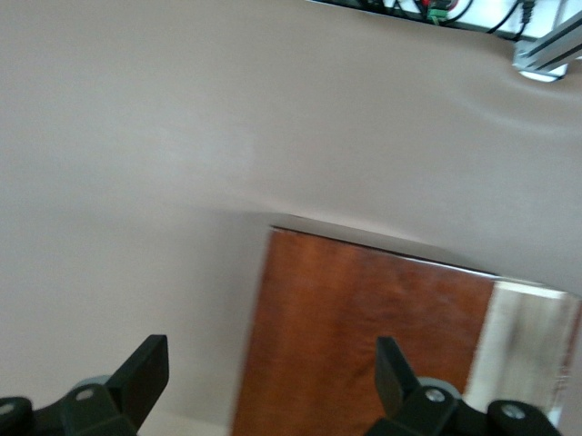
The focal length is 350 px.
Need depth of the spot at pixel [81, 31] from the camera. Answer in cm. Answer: 60.0 cm
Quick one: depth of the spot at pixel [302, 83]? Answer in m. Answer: 0.585 m
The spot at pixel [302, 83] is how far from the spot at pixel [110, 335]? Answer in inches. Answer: 22.2 in
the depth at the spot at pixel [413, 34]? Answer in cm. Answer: 57.0 cm
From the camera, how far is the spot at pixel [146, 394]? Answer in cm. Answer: 13.1 cm
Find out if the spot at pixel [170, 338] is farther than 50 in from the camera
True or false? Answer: False
